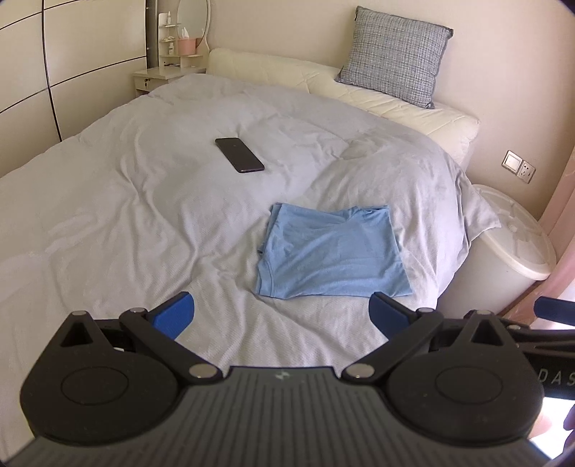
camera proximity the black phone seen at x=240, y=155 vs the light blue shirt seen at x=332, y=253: The light blue shirt
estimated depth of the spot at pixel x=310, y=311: 45cm
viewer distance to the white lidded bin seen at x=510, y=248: 66cm
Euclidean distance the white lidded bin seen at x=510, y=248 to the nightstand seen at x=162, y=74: 221cm
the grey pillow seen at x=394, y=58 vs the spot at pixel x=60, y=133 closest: The grey pillow seen at x=394, y=58
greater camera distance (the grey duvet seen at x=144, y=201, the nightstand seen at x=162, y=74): The nightstand
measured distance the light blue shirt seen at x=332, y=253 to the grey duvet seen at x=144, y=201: 49cm
